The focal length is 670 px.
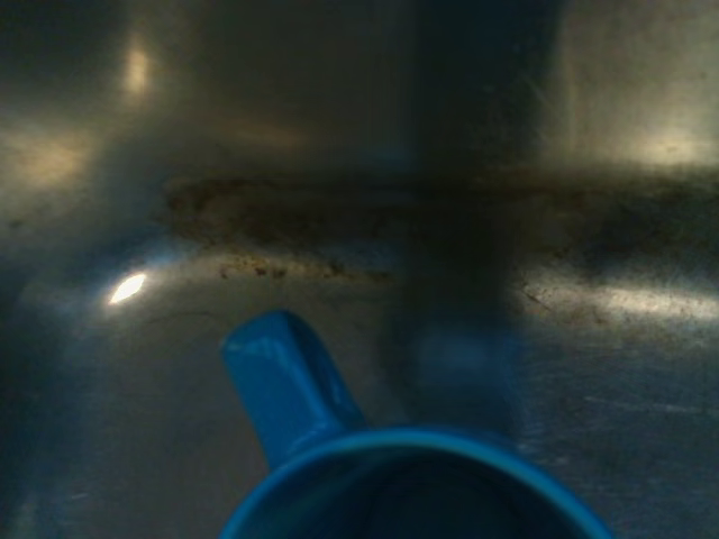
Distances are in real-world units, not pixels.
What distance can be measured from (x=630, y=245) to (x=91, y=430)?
17.8 centimetres

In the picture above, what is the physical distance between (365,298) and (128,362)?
81 millimetres

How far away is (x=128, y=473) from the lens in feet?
0.710

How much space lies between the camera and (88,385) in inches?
8.74

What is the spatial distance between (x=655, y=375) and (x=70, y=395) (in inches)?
7.18

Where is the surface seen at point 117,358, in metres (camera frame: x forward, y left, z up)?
(0.222, 0.082, -0.028)

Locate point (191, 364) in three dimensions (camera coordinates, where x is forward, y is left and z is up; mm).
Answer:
(218, 57, -29)

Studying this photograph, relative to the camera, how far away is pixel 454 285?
8.14 inches

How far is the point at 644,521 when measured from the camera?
18.9cm

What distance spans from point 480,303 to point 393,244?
0.107ft

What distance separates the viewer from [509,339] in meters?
0.202

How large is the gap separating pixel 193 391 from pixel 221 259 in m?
0.043

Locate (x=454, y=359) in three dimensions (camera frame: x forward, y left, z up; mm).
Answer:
(204, -26, -26)

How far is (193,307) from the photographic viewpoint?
8.66 inches

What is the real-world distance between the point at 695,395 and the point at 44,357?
0.202 m

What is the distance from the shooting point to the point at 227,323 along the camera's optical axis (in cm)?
21.8

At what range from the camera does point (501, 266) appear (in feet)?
0.672

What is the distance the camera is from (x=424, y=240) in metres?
0.210
